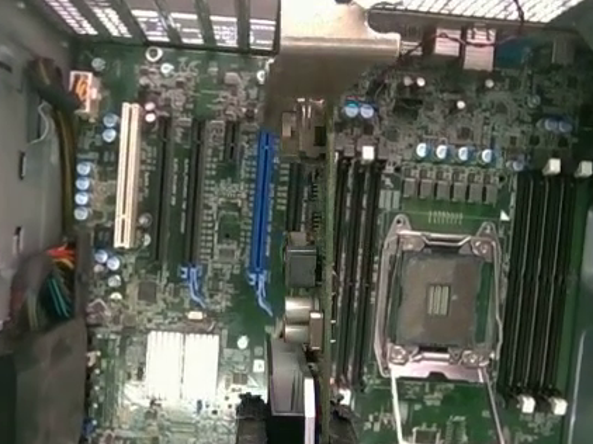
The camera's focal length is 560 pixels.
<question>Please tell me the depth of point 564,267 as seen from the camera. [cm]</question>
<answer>About 35.5 centimeters</answer>
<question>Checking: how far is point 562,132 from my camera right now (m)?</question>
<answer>About 0.356 meters</answer>
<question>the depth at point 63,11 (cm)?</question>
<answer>About 28.4 centimeters</answer>
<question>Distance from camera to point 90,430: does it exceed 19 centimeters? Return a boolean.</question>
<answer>True</answer>
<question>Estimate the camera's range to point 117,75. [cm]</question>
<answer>About 33.6 centimeters</answer>
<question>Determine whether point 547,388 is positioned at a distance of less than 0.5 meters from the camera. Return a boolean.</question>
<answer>True</answer>
